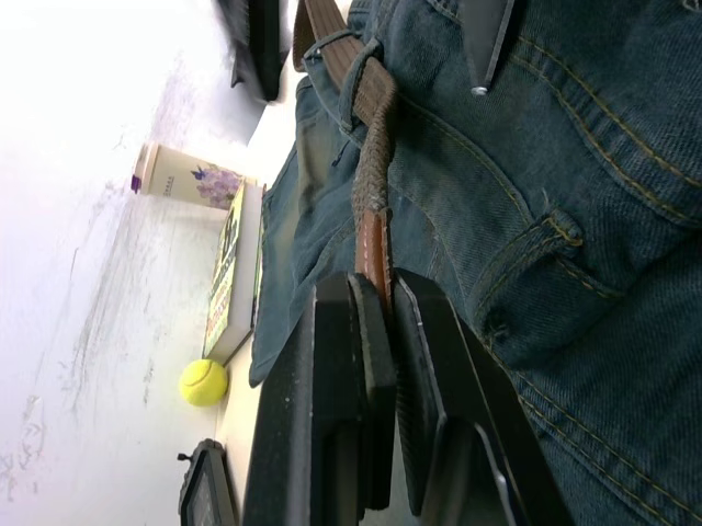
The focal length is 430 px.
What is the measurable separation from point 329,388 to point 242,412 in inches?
18.42

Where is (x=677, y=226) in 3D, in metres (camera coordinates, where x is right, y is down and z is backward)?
(0.077, -0.009, -0.100)

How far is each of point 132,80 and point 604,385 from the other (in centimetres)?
94.2

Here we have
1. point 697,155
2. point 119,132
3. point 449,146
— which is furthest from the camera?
point 119,132

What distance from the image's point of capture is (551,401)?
0.13m

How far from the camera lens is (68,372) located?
562mm

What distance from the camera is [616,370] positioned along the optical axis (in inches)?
4.58

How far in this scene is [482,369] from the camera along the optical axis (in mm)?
65

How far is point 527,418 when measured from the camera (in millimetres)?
61

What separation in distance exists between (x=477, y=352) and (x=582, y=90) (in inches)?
3.80

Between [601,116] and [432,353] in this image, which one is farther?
[601,116]

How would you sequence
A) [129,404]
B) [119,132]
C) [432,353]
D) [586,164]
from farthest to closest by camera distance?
[119,132] > [129,404] > [586,164] > [432,353]

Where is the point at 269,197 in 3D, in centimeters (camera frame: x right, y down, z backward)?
(-10.3, -8.9, -57.4)

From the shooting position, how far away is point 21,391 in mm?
532

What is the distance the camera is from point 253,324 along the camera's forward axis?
51.8 centimetres

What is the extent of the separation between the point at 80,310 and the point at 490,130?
0.63 meters

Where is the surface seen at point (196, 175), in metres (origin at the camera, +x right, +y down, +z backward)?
(-0.235, -0.139, -0.676)

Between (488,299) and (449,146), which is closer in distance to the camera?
(488,299)

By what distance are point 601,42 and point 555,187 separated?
42 mm

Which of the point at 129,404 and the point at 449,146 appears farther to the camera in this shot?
the point at 129,404

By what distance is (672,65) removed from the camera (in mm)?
103

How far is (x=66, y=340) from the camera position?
57.9cm
